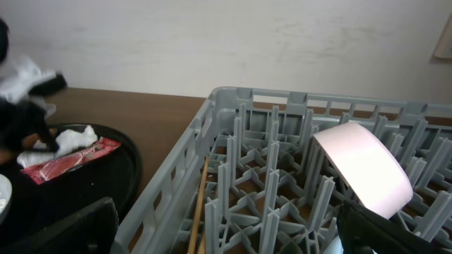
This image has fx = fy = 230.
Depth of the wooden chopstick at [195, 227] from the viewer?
~26.0 cm

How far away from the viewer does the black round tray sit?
~36.5 cm

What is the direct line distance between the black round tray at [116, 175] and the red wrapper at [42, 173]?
~10.8 cm

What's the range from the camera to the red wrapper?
~34.6 cm

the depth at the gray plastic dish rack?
~24.4 cm

